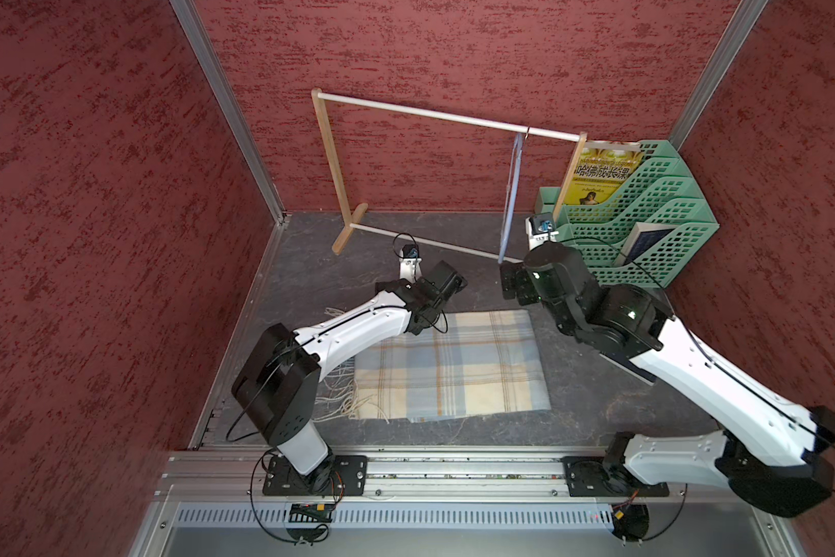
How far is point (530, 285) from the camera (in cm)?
59.2
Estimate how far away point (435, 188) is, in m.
1.19
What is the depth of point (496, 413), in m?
0.83
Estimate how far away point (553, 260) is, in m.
0.46
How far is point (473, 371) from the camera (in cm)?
87.8
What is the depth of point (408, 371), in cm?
87.8
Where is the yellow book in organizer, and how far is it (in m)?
(590, 185), 1.113 m
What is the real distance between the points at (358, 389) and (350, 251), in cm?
43.7
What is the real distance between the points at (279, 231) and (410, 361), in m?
0.67
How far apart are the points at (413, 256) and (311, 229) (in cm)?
56.2
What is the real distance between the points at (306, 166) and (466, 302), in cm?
63.3
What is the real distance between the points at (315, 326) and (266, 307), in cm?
61.1
